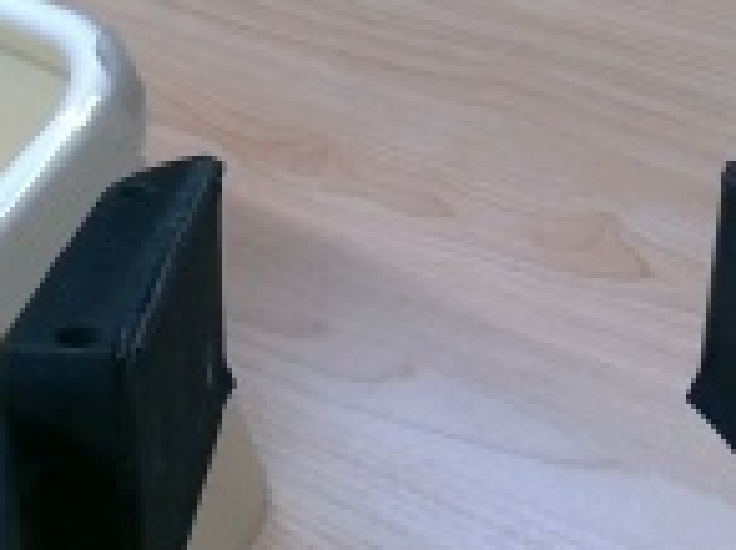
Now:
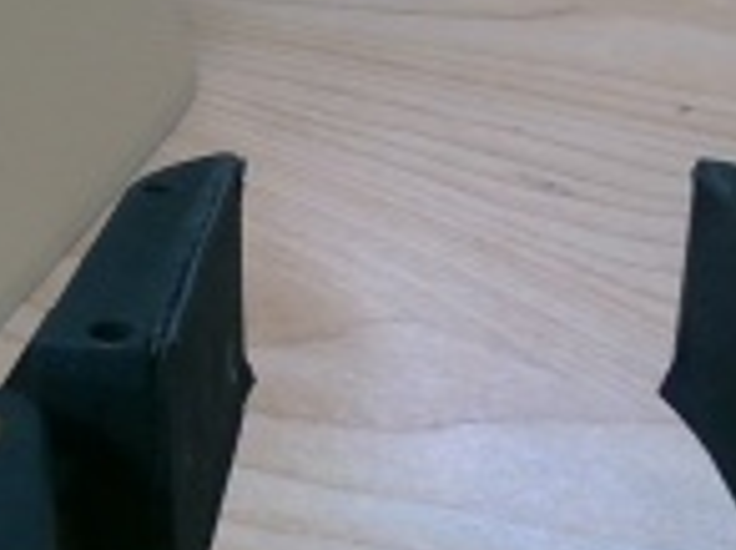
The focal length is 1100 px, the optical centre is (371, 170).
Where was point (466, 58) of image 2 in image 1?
[516, 507]
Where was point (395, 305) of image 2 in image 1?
out of view
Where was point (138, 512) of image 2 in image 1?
on the gripper
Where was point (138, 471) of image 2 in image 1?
on the gripper
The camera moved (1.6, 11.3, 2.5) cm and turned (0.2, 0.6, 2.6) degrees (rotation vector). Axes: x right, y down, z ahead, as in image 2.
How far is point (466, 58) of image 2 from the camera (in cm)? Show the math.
Same point in image 1: (516, 507)
Lens distortion: small
With the camera's turn undone = (516, 507) rotated by (-0.2, -0.6, -2.6) degrees = (520, 504)
Shift in y = 504 - 58 = 446 px
Pixels from centre = 504 - 170 = 334 px
Depth = (focal length * move down - pixels from centre * move ahead) / shift = (1100 * 11.3 - 334 * 2.5) / 446 = (12430 - 835) / 446 = 11595 / 446 = 26.0 cm
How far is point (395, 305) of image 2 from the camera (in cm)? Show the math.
Same point in image 1: out of view, so can't triangulate
Depth ~ 21.3 cm
